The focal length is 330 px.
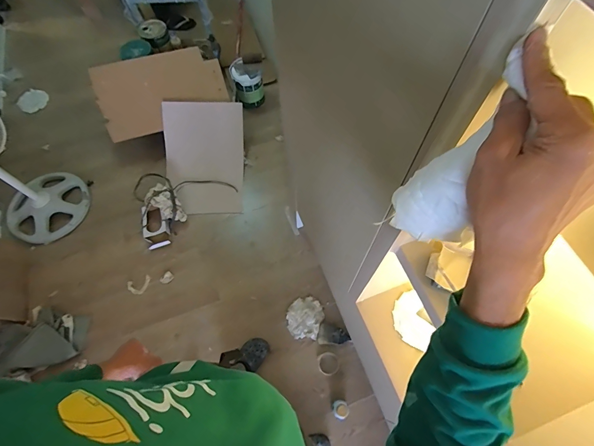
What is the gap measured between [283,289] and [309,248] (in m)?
0.235

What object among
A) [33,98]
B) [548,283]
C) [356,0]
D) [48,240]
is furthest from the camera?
[33,98]

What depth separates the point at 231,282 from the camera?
1576 mm

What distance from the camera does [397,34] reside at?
2.712 ft

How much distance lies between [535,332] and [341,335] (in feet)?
3.050

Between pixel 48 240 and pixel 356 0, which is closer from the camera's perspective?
pixel 356 0

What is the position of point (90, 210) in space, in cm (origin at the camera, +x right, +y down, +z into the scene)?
(-109.1, -6.6, 173.1)

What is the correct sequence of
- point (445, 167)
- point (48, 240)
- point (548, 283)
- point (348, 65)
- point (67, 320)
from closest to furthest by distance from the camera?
point (445, 167) → point (548, 283) → point (348, 65) → point (67, 320) → point (48, 240)

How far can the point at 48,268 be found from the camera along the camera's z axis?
159.8 centimetres

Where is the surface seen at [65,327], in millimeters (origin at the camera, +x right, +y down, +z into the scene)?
(-1043, 471, 1477)

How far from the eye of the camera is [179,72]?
1805 mm

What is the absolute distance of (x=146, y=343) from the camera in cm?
145.5

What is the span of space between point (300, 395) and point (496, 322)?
1327 mm

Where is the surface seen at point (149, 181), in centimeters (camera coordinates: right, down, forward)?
(-80.7, -22.7, 178.9)

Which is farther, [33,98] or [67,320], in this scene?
[33,98]

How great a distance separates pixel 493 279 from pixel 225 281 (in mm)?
1457

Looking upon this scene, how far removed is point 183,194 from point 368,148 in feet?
3.680

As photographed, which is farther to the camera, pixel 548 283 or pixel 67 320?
pixel 67 320

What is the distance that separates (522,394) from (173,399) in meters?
0.579

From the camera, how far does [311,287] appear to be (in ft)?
5.140

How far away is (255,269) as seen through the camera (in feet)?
5.243

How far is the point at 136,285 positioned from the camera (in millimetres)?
1569

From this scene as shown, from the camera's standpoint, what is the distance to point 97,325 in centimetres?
149.8
